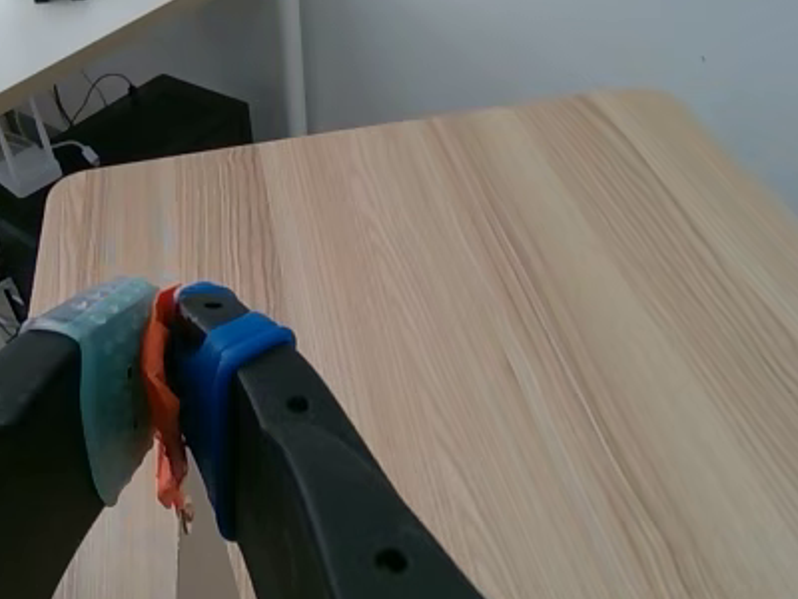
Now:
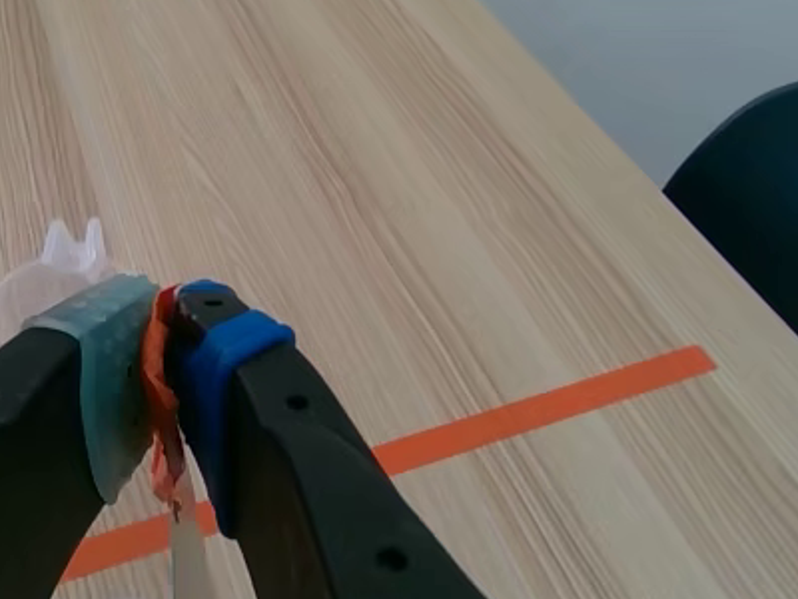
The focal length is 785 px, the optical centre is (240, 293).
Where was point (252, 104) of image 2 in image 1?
[526, 388]
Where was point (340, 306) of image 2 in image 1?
out of view
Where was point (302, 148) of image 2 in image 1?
[595, 465]
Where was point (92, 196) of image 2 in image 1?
hidden
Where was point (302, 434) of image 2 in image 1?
on the gripper
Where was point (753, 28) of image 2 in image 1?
out of view
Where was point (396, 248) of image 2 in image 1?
out of view
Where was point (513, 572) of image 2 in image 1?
out of view
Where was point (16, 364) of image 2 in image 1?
on the gripper
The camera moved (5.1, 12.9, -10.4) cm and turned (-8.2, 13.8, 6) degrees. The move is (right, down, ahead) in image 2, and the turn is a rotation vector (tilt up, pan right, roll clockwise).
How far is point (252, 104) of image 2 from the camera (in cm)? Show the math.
Same point in image 1: (526, 388)
Lens distortion: small
Without the rotation = (526, 388) rotated by (8.2, -13.8, -6) degrees = (327, 254)
Shift in y = 254 − 104 = 150 px
Pixels from centre = 254 − 293 = -39 px
Depth = (focal length × move down − pixels from centre × move ahead) / shift = (785 × 12.9 − (-39) × (-10.4)) / 150 = (10126.5 − 405.6) / 150 = 9720.9 / 150 = 64.8 cm
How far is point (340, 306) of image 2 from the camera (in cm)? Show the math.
Same point in image 1: out of view, so can't triangulate
Depth ≈ 51.7 cm
